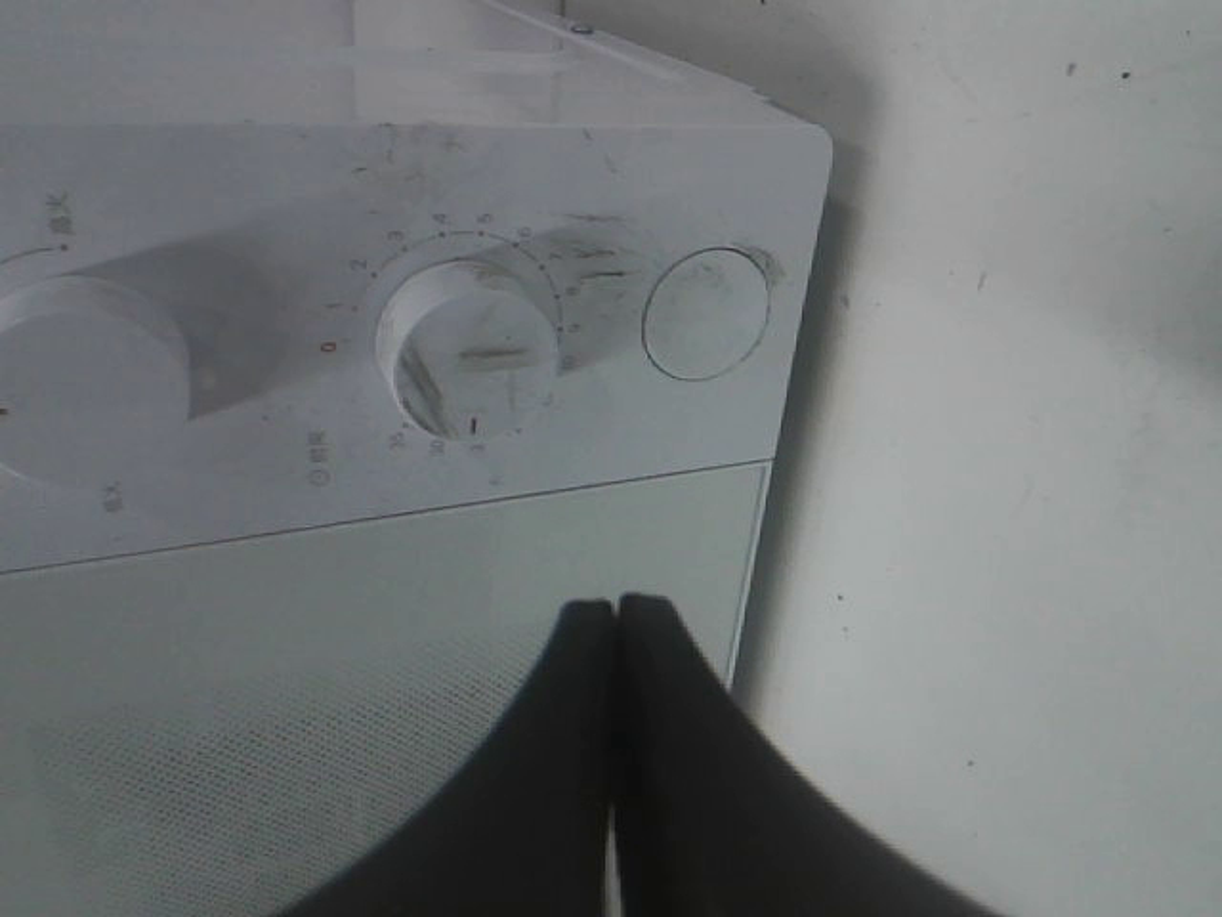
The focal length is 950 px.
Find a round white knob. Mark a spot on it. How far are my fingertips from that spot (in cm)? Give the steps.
Where the fingertips would meet: pixel (611, 669), depth ≈ 12.0 cm
Round white knob: pixel (468, 352), depth ≈ 20.0 cm
Ahead = object depth - fingertip depth = 20.0 - 12.0 = 8.0 cm
Right of the fingertips ≈ -3.0 cm
Down from the fingertips ≈ -4.6 cm
Distance = √(ahead² + right² + down²) = √(8.0² + (-3.0)² + (-4.6)²) = 9.7 cm
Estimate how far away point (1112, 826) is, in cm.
19.3
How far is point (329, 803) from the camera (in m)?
0.266
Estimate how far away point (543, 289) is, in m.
0.218
